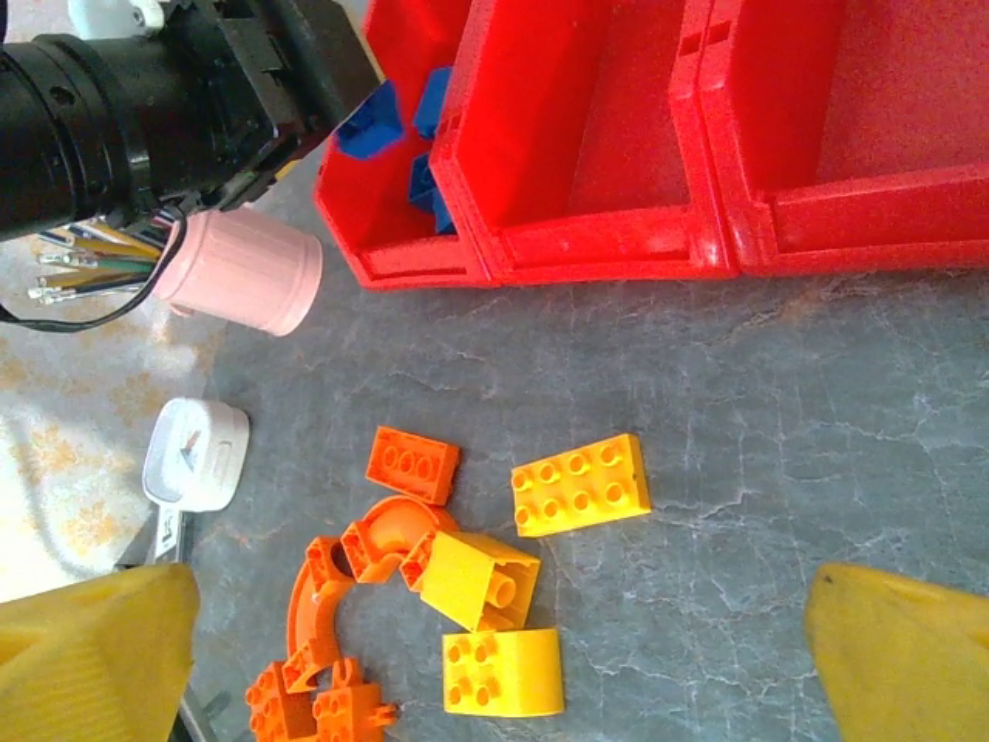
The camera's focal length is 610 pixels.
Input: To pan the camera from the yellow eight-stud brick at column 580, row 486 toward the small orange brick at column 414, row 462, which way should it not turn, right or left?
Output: right
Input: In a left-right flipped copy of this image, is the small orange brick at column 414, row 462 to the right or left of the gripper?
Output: right
